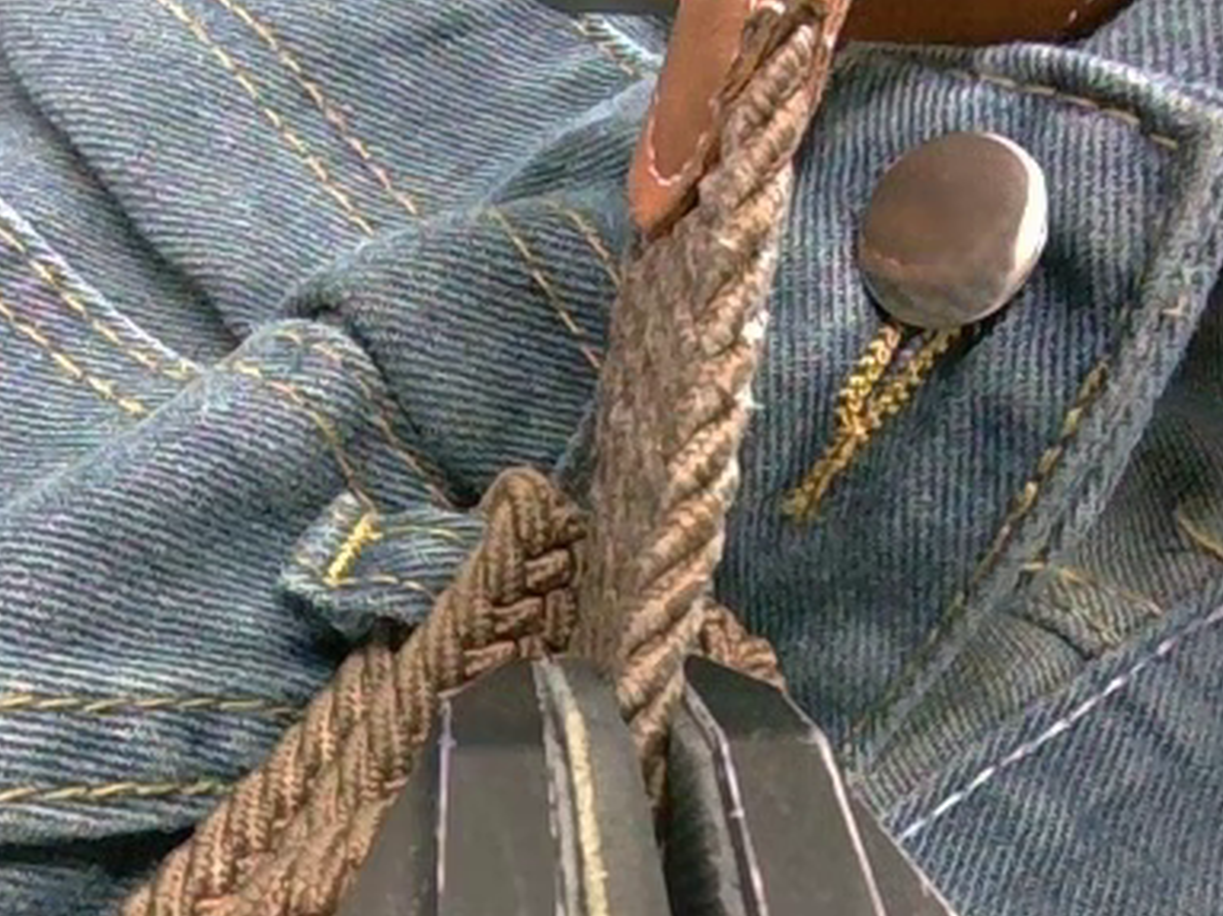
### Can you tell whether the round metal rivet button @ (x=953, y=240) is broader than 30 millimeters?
No

